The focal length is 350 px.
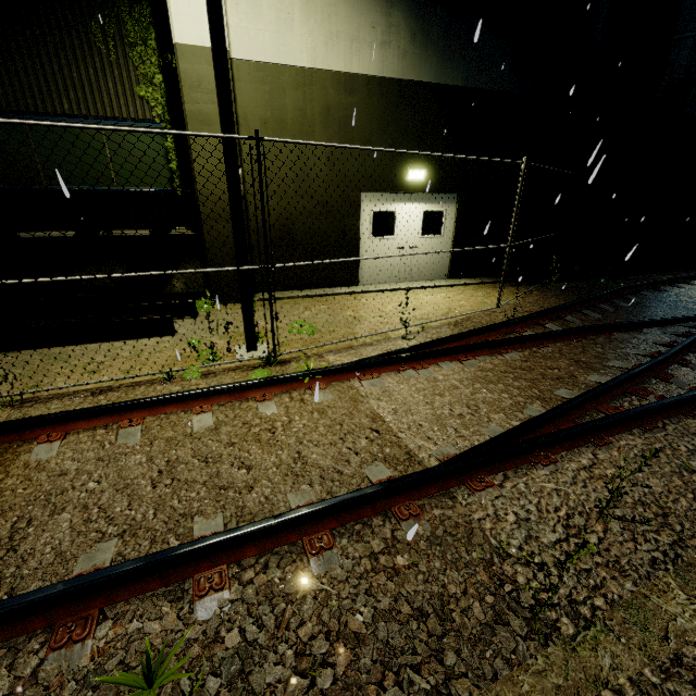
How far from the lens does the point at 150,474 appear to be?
3.08 metres

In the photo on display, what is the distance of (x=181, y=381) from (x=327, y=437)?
2473 millimetres

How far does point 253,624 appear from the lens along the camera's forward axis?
2023 millimetres

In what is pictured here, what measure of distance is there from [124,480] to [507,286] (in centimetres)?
1063

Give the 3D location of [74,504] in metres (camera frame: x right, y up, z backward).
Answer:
(-2.20, -1.25, -2.79)

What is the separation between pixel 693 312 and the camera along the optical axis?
24.3 feet

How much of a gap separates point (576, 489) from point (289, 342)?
476 cm

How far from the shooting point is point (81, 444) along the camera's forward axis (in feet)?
11.3

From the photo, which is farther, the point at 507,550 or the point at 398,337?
the point at 398,337

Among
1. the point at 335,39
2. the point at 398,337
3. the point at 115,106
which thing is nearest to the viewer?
the point at 398,337

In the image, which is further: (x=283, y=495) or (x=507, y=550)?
(x=283, y=495)

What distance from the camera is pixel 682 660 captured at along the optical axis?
1979 millimetres

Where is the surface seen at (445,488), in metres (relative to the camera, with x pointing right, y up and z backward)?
(0.82, -1.18, -2.92)

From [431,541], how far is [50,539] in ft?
8.98

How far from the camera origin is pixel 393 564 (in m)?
2.37

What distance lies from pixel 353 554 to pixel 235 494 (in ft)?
3.68

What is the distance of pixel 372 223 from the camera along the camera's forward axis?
963cm

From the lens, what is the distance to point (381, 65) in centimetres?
816

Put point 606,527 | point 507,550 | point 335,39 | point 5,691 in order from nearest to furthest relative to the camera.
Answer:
point 5,691
point 507,550
point 606,527
point 335,39

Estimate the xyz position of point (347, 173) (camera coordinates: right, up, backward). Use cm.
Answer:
(-1, 443, -883)

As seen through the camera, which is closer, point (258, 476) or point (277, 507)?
point (277, 507)

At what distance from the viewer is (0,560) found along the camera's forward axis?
7.76 ft

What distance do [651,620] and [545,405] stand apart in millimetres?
2280
